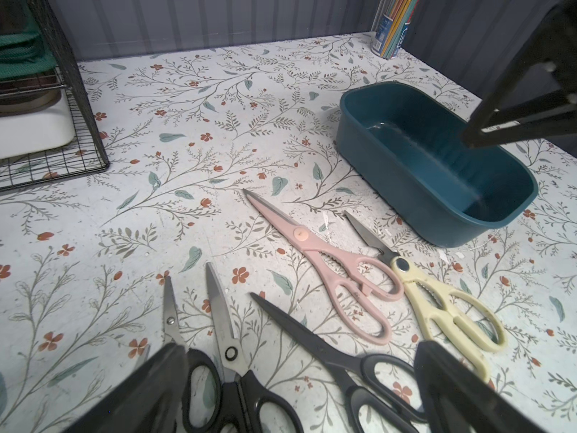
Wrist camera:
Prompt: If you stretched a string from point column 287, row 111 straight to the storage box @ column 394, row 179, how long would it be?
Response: The straight-line distance between point column 287, row 111 and the storage box @ column 394, row 179 is 21.7 cm.

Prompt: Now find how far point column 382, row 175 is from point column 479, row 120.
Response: The Euclidean distance from point column 479, row 120 to point column 382, row 175 measures 12.7 cm.

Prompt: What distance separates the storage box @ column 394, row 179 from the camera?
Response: The storage box @ column 394, row 179 lies at roughly 27.6 cm from the camera.

